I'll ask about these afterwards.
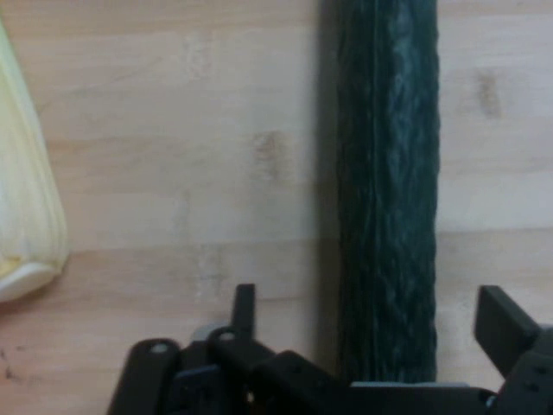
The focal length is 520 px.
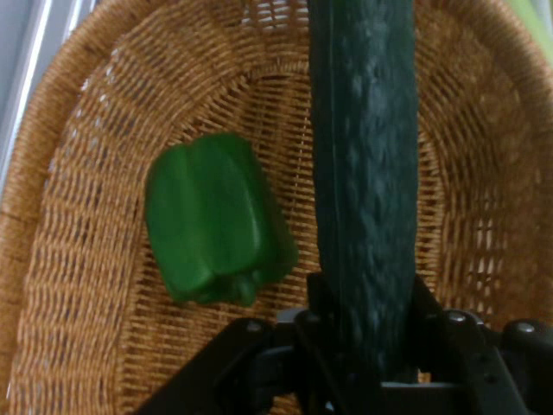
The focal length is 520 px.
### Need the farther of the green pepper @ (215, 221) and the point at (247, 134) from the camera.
the point at (247, 134)

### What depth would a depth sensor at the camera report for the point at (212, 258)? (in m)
0.255 m

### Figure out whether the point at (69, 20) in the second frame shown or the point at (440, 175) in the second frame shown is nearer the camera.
the point at (440, 175) in the second frame shown

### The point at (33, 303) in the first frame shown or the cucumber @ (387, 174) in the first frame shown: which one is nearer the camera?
the cucumber @ (387, 174) in the first frame shown

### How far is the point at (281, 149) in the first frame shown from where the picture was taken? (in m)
0.229 m

